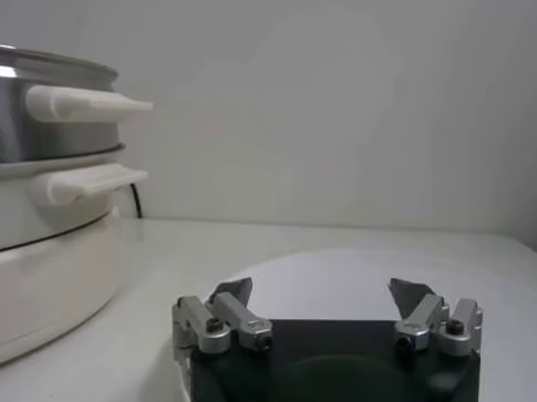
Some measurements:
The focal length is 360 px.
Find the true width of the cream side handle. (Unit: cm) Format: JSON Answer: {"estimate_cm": 2.3}
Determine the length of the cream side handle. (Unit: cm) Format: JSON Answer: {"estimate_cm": 9.1}
